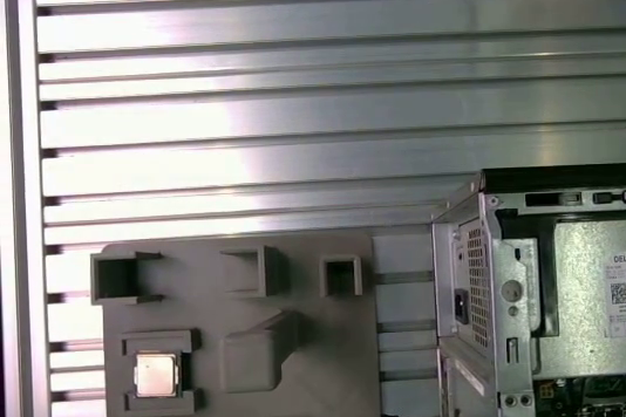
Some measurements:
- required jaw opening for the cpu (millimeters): 34
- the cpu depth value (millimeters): 356
